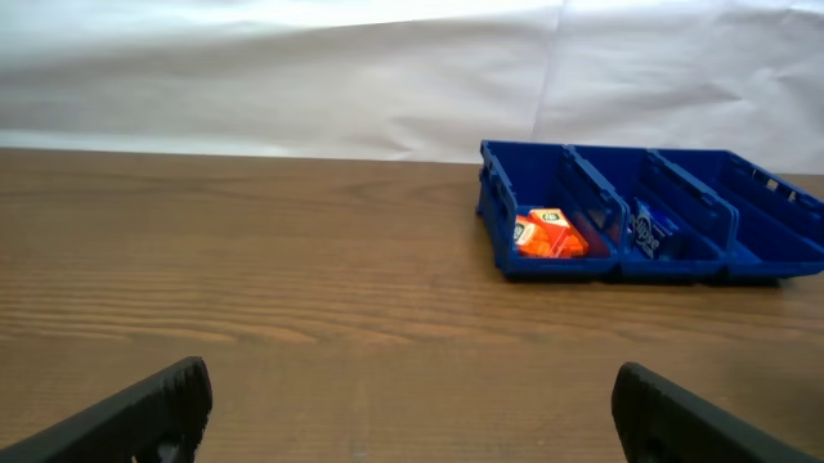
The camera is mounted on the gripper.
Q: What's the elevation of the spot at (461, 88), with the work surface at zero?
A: 10.6 centimeters
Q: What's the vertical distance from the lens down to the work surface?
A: 24.3 centimeters
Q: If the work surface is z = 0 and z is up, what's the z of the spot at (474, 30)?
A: 17.5 centimeters
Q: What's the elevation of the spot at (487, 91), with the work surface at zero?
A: 10.4 centimeters
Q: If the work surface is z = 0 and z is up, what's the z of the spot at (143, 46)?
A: 13.9 centimeters
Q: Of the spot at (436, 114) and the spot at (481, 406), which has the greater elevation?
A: The spot at (436, 114)
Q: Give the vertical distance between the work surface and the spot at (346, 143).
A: 2.5 centimeters
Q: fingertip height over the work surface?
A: 16.0 centimeters
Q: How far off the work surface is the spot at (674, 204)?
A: 4.8 centimeters
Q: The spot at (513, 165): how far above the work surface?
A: 5.3 centimeters
